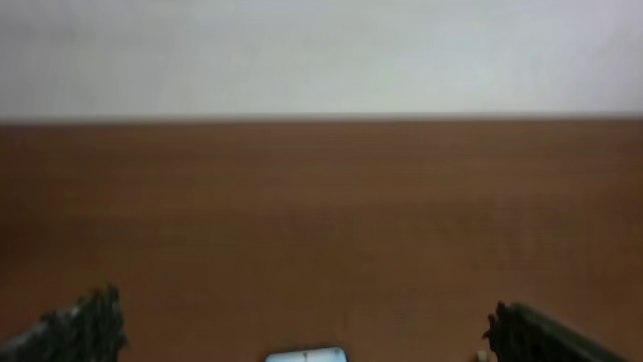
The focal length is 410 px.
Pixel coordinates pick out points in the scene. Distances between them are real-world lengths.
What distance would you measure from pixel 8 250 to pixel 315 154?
0.35m

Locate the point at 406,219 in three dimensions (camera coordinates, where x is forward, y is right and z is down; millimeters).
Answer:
(478, 99, 45)

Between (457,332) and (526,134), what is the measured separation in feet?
1.11

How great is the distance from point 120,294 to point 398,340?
27.1 centimetres

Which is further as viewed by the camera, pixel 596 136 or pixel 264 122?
pixel 596 136

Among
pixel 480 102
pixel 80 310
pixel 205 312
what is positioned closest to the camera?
pixel 80 310

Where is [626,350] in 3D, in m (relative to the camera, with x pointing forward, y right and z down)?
(0.408, 0.307, 0.170)

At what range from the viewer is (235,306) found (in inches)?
15.39

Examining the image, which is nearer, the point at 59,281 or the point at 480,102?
the point at 59,281

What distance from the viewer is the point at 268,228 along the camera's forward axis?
1.475 ft

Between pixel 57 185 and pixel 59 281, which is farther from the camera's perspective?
pixel 57 185

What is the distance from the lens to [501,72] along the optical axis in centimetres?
54.9

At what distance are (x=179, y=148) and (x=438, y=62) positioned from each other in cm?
34.9

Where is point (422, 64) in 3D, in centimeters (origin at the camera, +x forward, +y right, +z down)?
(51.8, 12.9, -15.0)

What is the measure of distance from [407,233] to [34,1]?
1.503ft

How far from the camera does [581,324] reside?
421 millimetres

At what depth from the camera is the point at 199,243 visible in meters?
0.43

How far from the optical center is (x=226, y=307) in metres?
0.39

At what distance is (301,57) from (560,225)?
1.240 ft

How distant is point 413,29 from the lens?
0.48 m

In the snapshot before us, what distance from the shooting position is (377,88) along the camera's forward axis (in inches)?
21.34

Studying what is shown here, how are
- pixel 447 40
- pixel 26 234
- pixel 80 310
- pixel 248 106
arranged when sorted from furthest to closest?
pixel 248 106 → pixel 447 40 → pixel 26 234 → pixel 80 310

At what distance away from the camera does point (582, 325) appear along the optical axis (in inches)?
16.54
